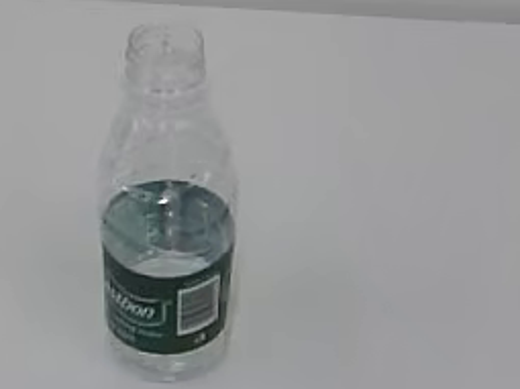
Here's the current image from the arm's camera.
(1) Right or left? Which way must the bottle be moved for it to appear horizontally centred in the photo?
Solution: right
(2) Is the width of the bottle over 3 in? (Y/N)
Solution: N
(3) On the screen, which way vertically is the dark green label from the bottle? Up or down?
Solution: down
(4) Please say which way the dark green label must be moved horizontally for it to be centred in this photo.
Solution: right
